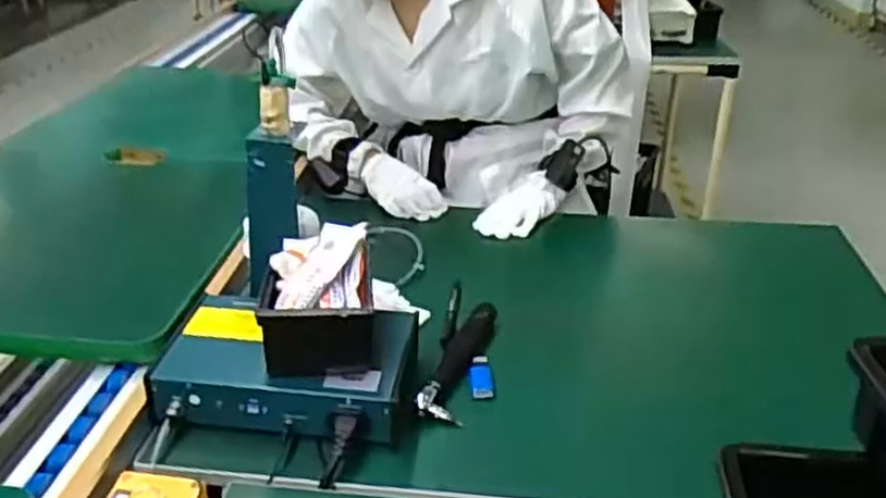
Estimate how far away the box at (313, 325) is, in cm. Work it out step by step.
Opposite edges: (364, 229), (363, 372)
True span ≈ 14.1 cm
Span in the image = sqrt((364 - 363)^2 + (372 - 229)^2) = 143 px
Focal length ≈ 820 px
Distance from the camera = focal length * true span / span in the image = 820 * 14.1 / 143 = 80.9 cm
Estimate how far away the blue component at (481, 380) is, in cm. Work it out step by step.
Opposite edges: (478, 355), (482, 399)
True span ≈ 4.5 cm
Span in the image = sqrt((482 - 478)^2 + (399 - 355)^2) = 44 px
Distance from the camera = focal length * true span / span in the image = 820 * 4.5 / 44 = 83.9 cm
